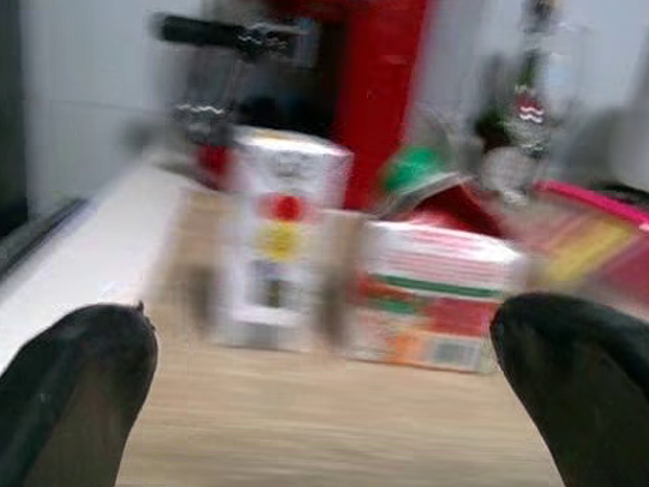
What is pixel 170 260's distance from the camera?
0.344 meters

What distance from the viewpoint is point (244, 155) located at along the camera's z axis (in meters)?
0.239

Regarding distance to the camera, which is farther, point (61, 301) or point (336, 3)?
point (336, 3)

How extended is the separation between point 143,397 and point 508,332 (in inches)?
2.51

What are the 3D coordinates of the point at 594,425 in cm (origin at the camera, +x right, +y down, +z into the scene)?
(3.6, 2.4, 7.9)

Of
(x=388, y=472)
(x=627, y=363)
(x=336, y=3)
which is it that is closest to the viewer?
(x=627, y=363)

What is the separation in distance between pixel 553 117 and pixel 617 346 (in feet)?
2.048

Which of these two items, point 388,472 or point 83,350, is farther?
point 388,472

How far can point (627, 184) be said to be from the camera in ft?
2.101

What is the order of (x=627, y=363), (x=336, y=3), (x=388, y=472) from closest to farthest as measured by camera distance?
(x=627, y=363)
(x=388, y=472)
(x=336, y=3)

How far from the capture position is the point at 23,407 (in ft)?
0.199

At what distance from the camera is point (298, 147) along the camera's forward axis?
0.794 feet

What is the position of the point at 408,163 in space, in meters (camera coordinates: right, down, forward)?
(0.038, -0.036, 0.268)

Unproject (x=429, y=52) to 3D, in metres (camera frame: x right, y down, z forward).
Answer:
(0.091, -0.166, 0.518)

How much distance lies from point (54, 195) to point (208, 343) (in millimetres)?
589

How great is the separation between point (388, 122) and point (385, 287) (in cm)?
30.5

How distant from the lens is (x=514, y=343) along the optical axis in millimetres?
97

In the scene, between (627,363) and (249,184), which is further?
(249,184)

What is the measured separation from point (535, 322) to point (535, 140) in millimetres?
586

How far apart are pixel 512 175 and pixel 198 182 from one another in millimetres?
349

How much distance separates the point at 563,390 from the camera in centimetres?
8.5

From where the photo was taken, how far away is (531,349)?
9.2 cm

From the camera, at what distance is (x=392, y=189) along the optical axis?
10.50 inches
